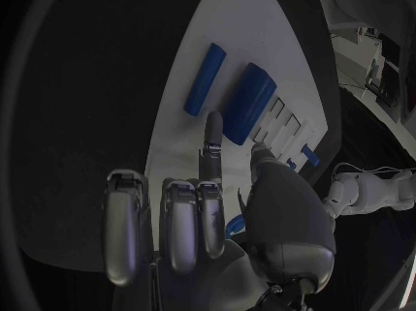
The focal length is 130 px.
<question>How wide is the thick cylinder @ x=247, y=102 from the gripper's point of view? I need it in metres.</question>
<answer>Somewhere near 0.031 m.</answer>
